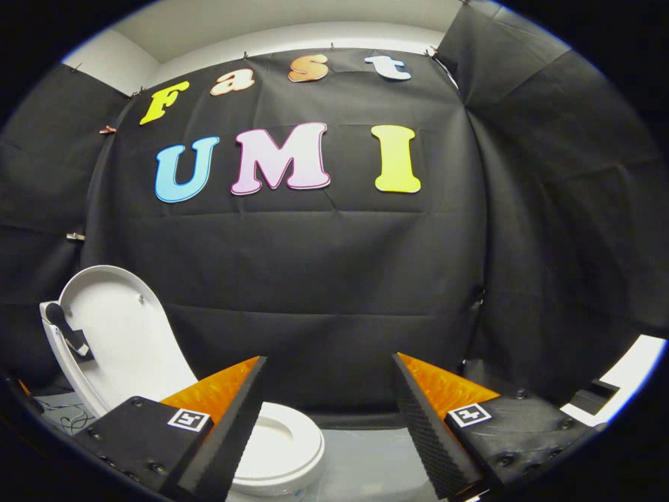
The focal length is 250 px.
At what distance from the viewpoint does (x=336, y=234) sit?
30.67 inches

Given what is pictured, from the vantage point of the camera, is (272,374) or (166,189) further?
(166,189)

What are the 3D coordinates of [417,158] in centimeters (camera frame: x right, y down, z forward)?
(31.0, -39.5, 82.5)

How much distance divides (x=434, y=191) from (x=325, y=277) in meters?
0.509

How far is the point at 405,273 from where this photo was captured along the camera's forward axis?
2.463 ft

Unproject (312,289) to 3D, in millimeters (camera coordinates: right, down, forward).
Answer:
(-69, 135, 752)

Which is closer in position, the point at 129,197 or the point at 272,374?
the point at 272,374

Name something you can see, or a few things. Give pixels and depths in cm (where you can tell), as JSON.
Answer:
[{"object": "black cloth wall", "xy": [323, 280], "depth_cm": 75.6}, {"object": "seat ring", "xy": [293, 441]}, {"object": "toilet lid", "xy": [119, 332]}]

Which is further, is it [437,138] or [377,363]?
[437,138]

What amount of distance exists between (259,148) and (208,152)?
255 mm

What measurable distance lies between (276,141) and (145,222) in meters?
0.714

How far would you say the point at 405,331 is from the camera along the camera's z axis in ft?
2.364

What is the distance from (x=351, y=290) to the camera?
746 mm

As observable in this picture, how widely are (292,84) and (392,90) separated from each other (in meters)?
0.473

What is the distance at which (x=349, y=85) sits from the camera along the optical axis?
2.976 ft

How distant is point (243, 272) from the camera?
2.550ft

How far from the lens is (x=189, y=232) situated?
2.718 feet

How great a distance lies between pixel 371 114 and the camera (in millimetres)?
869
